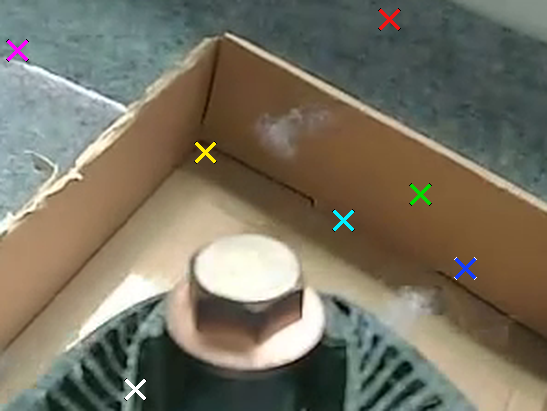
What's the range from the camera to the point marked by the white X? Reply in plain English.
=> 107 mm.
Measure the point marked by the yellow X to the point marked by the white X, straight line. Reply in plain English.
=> Around 207 mm, point to point.
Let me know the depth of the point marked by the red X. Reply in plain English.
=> About 387 mm from the camera.
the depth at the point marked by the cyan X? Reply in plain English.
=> It's about 301 mm away.
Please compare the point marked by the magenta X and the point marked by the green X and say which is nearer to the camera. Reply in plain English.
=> The point marked by the green X, by the look of it.
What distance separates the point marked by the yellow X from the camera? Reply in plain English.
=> Roughly 309 mm.
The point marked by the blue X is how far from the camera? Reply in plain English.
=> Estimated at 286 mm.
